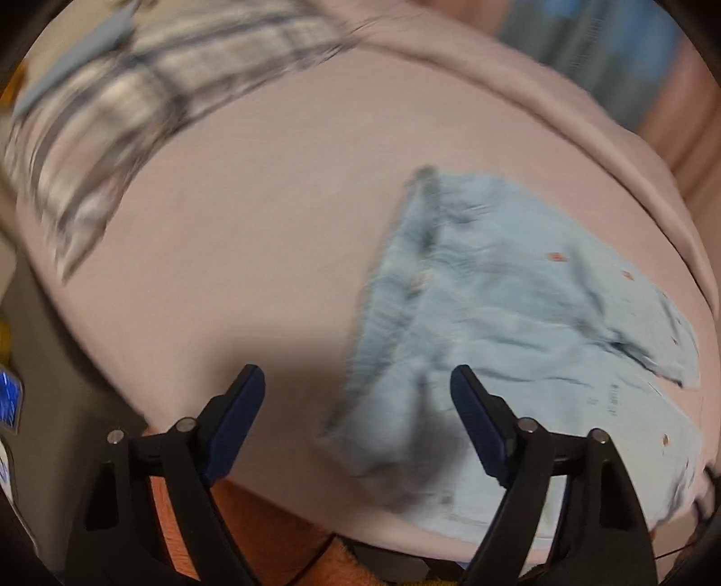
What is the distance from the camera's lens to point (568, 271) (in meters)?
0.230

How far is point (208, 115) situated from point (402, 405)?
0.420 metres

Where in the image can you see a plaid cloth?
[117,126]

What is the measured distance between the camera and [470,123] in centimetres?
34.7

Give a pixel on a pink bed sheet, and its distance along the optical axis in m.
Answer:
(253,235), 0.204 m

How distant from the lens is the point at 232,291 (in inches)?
7.13

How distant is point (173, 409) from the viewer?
0.467 feet

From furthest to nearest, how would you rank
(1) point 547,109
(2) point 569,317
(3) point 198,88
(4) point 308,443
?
(1) point 547,109 > (3) point 198,88 > (2) point 569,317 > (4) point 308,443

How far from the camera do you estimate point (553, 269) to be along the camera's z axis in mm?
220

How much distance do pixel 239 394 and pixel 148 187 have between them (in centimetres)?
27.5

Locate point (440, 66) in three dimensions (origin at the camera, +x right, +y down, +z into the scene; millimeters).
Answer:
(202, -570, 485)

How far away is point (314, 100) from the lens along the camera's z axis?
0.316m

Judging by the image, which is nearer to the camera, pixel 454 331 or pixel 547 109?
pixel 454 331

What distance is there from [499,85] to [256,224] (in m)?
0.654

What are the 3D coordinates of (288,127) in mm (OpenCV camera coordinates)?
(-84, -200, 277)

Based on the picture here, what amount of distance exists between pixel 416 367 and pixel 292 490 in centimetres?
10.9

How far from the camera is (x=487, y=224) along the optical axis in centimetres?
22.2

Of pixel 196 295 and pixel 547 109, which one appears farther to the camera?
pixel 547 109

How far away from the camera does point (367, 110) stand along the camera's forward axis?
31.5cm
